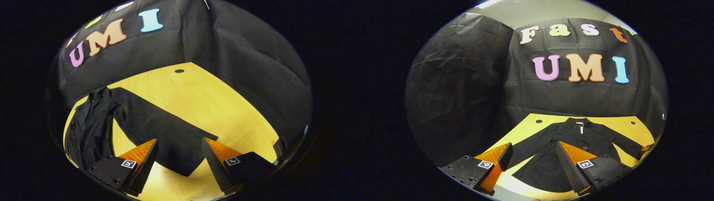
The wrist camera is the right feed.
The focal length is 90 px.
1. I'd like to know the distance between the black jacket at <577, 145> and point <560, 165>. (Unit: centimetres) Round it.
15
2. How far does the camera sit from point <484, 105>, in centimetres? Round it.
74
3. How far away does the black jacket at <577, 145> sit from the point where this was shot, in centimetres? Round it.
34
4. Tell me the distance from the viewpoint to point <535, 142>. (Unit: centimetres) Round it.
41
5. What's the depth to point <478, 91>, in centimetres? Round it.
64
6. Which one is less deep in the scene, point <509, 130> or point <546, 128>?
point <546, 128>
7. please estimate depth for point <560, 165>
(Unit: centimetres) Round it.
25
